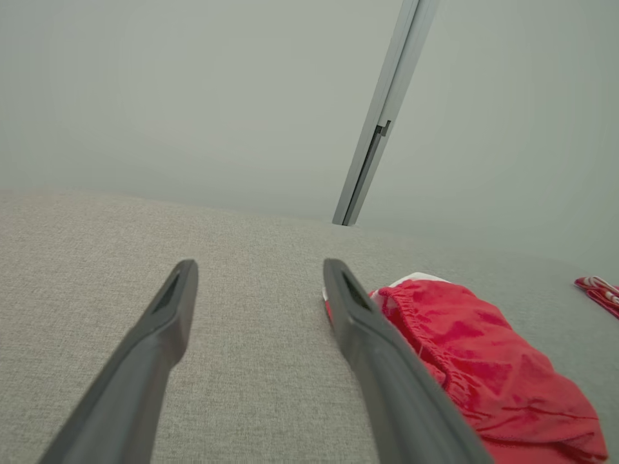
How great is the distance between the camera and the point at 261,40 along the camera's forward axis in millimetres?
611

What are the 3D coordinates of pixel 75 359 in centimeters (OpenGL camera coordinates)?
(-15.4, -8.5, -18.6)

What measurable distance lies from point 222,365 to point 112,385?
0.559 feet

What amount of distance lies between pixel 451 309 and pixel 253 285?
17.5 cm

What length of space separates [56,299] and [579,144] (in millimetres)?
1090

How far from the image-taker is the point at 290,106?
0.68 meters

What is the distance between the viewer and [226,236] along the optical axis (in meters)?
0.38

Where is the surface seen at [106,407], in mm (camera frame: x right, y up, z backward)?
(-37, -33, -52)

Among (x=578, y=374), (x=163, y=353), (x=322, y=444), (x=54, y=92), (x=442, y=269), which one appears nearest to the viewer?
(x=163, y=353)

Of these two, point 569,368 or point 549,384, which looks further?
point 569,368

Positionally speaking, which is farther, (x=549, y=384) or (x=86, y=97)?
(x=86, y=97)

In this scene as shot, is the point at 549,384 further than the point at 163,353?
Yes

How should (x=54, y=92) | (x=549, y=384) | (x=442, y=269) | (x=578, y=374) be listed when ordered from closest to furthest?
(x=549, y=384) < (x=578, y=374) < (x=442, y=269) < (x=54, y=92)

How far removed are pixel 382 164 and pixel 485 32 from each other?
1.050 feet

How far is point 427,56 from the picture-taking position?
69.2 cm

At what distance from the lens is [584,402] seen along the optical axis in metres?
0.22

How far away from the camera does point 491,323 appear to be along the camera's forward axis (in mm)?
285

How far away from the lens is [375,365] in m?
0.07

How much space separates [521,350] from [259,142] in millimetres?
605

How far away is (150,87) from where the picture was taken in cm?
60.6

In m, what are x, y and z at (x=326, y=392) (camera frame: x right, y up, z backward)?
(0.012, -0.112, -0.218)

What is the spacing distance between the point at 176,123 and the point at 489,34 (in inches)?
26.32

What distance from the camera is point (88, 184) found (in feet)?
2.18
